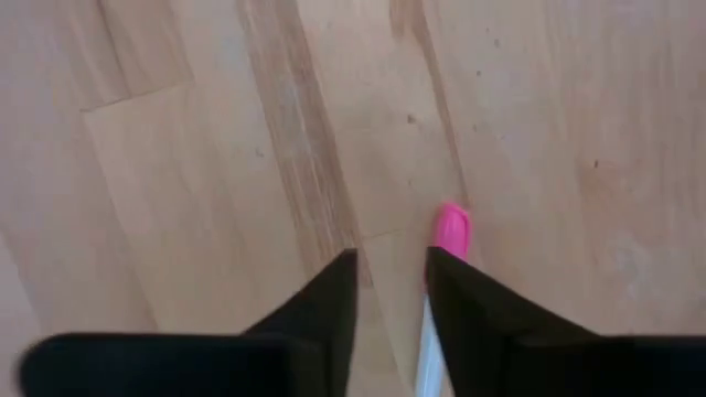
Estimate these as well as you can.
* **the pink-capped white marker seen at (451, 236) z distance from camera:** 5.6 in
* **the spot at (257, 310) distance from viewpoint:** 5.9 in
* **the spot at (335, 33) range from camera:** 5.4 in
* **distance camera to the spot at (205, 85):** 5.4 in
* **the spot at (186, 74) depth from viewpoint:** 5.4 in
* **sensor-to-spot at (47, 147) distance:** 5.5 in
